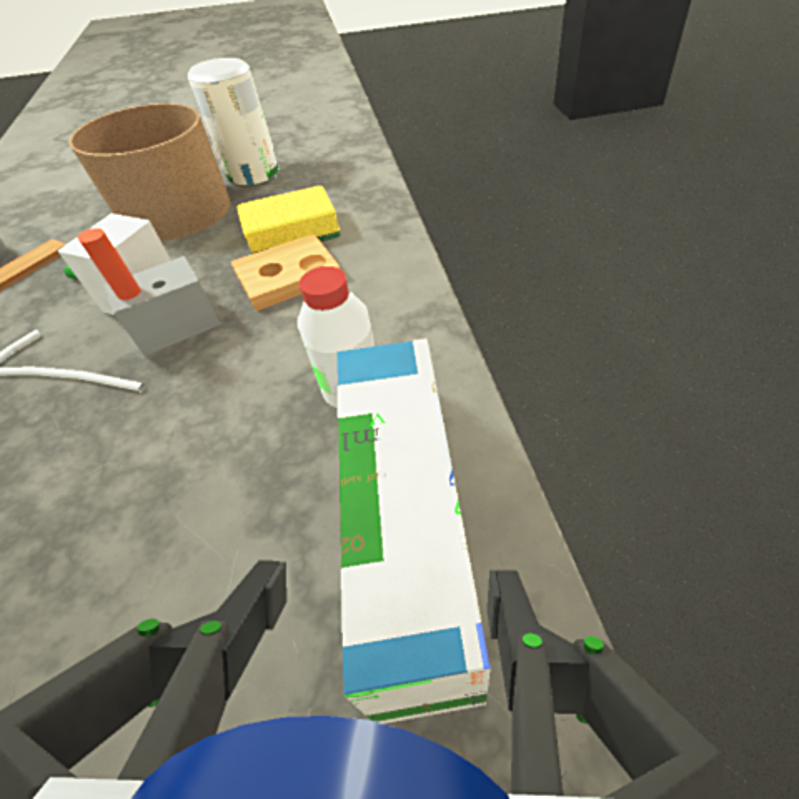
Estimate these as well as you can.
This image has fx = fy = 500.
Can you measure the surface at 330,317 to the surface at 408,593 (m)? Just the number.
0.186

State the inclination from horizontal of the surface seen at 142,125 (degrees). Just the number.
89

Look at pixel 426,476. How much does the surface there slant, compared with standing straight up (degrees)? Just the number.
90

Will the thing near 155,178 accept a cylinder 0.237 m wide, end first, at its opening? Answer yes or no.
No.

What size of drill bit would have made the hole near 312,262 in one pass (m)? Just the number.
0.027

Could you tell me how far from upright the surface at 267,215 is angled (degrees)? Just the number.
90

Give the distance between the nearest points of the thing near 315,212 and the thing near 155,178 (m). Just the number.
0.045

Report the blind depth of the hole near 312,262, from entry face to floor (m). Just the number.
0.007

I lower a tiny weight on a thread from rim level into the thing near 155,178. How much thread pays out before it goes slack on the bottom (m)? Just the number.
0.090

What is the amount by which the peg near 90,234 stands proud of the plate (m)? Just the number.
0.054

